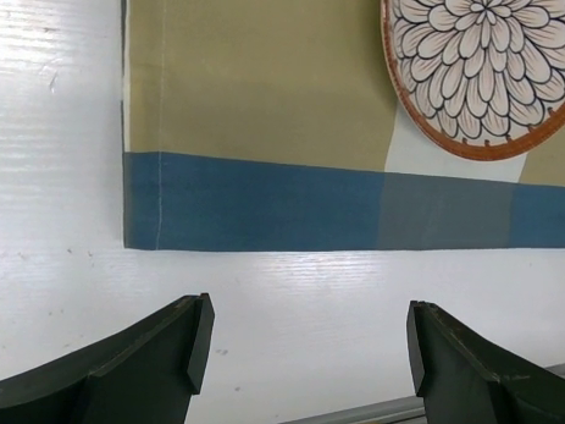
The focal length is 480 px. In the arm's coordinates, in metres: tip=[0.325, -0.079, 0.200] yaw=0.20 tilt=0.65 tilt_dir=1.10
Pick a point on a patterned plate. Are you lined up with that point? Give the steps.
Patterned plate: at (498, 43)
Spot straight below the gripper: (195, 182)
Offset right in the image ~ 0.225 m
Offset up in the image ~ 0.085 m
Image right, in the arm's axes = (cos(yaw), sin(yaw)) = (cos(0.20), sin(0.20)) = (0.980, 0.199)
Image up, in the arm's axes = (-sin(yaw), cos(yaw)) = (-0.199, 0.980)
Move = offset right * image right + offset up * image up = 0.225 * (0.980, 0.199) + 0.085 * (-0.199, 0.980) = (0.204, 0.128) m
Target = tip + move = (0.325, -0.079) + (0.204, 0.128) = (0.529, 0.049) m
Distance to move = sqrt(0.204**2 + 0.128**2) = 0.241 m
Lined up (within 0.02 m)? 0.241 >= 0.02, so no
